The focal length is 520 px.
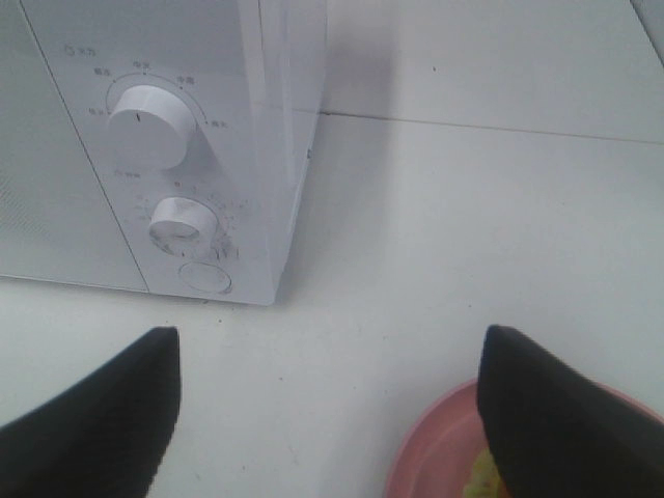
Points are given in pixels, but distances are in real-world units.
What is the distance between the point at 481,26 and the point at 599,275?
1.260ft

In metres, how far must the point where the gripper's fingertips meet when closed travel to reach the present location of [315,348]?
0.260

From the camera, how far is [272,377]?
360mm

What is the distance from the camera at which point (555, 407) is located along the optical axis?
88 mm

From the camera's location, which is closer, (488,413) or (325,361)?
(488,413)

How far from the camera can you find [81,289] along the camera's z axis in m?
0.403

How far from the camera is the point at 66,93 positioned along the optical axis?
0.812ft

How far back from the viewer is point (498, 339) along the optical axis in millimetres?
111

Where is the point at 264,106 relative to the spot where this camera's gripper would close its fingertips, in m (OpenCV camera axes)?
(-0.035, -0.094, 0.144)

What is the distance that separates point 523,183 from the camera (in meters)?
0.490

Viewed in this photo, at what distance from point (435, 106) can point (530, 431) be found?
1.637ft

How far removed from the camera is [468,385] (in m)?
0.326

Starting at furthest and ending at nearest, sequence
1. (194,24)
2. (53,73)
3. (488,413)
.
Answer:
(53,73) > (194,24) > (488,413)

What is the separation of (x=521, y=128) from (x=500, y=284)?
205 millimetres

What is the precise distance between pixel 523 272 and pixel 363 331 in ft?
0.473

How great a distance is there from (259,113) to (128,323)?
21.4 centimetres

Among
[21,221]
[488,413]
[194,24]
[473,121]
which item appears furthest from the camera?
[473,121]

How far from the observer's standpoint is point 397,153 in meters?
0.512

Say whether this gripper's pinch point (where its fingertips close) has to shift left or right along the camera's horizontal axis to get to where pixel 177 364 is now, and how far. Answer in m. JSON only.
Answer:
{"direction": "left", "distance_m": 0.035}

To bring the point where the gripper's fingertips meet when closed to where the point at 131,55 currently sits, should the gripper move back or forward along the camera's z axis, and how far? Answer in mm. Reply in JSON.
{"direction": "forward", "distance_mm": 106}

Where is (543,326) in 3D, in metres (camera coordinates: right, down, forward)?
(0.158, 0.073, 0.392)

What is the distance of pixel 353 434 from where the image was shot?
0.336 metres

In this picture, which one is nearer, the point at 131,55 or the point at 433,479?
the point at 131,55

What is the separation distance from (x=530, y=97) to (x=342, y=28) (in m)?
0.246

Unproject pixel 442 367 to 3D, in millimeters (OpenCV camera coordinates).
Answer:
(78, 98, 368)

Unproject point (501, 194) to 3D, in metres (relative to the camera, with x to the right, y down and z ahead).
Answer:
(0.156, -0.032, 0.480)
